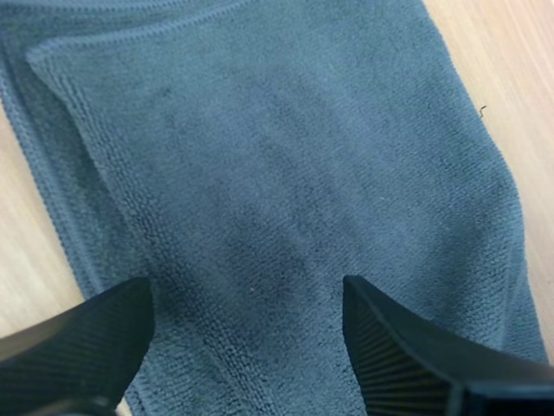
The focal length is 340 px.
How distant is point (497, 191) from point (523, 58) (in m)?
0.110

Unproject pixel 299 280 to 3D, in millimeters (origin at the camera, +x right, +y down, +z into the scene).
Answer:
(7, 30, 139)

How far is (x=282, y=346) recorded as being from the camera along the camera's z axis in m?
0.133

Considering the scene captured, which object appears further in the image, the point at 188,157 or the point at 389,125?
the point at 389,125

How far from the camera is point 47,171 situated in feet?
0.381

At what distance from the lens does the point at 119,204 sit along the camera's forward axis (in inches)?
4.73

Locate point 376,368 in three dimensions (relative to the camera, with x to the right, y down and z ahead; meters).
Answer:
(0.023, 0.040, 0.083)

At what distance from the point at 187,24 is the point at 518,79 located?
0.216 metres

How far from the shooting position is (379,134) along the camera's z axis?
0.575 ft

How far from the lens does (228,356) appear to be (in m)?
0.126

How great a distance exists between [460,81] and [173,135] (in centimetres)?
17.3

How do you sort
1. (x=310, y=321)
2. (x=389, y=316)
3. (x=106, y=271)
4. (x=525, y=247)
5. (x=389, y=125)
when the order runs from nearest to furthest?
(x=389, y=316) < (x=106, y=271) < (x=310, y=321) < (x=389, y=125) < (x=525, y=247)

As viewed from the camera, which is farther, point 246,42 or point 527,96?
point 527,96

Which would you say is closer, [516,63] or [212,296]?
[212,296]

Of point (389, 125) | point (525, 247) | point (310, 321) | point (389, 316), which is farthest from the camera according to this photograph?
point (525, 247)

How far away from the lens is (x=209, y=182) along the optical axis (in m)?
0.131

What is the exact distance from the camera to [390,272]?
0.156 meters

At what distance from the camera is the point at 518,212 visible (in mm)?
189

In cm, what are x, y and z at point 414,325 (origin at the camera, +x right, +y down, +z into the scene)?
(3.0, 2.7, 7.5)

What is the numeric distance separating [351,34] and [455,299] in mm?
145

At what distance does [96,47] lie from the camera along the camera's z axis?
4.85 inches

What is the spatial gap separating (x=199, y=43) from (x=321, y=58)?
0.203 feet

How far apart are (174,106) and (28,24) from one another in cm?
5.6
